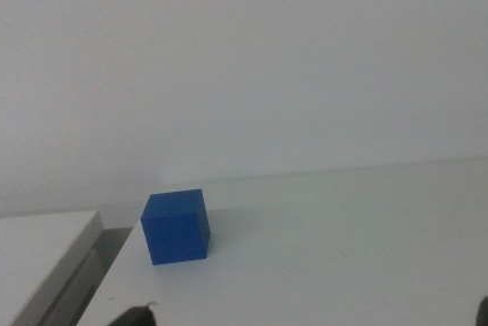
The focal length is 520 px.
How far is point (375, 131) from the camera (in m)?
0.617
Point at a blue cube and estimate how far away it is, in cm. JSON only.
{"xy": [174, 219], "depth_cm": 46.4}
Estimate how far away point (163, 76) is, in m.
0.586
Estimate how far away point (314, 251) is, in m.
0.482
